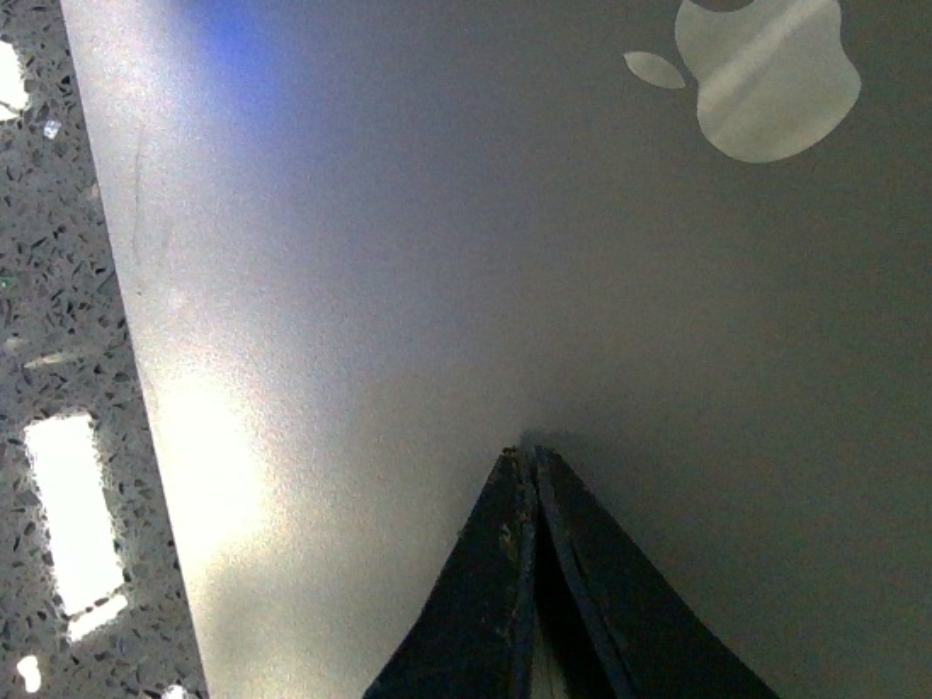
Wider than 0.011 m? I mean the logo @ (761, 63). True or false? true
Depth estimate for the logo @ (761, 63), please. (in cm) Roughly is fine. Roughly 11 cm from the viewpoint.
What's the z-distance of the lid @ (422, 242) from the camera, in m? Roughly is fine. 0.11 m.
